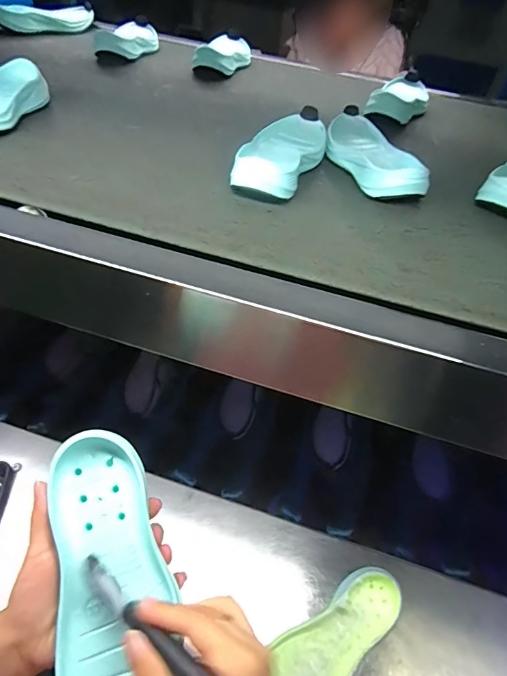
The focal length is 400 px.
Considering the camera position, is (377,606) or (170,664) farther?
(377,606)

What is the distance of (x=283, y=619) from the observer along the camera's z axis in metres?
0.514

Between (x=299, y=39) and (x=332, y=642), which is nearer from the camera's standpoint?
(x=332, y=642)

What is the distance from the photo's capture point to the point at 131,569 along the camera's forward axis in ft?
0.976

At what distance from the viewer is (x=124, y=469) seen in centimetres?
32.4

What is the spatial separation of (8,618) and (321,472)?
53.6 cm

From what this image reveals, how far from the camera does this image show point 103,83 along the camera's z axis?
2.221 ft

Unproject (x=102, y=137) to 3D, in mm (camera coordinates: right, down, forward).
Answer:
(-188, -249, 524)

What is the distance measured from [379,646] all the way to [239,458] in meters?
0.360

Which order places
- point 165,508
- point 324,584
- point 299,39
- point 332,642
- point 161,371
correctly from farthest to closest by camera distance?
point 299,39 → point 161,371 → point 165,508 → point 324,584 → point 332,642

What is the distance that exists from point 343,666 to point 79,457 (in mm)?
426

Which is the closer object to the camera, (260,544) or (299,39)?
(260,544)

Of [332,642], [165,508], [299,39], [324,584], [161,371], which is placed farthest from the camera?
[299,39]

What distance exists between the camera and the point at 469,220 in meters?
0.476

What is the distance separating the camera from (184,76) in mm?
737

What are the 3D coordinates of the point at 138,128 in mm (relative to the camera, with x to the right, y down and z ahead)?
(-152, -277, 557)

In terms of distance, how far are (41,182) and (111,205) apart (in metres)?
0.083

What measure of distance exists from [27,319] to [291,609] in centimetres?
77.1

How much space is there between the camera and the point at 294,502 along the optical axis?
0.688 meters

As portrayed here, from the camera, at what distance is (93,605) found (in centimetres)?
28.3

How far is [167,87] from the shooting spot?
0.691 meters

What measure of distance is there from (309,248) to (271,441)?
0.467 m

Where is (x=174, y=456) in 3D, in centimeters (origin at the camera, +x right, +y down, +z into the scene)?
(-15.0, 22.8, 76.2)
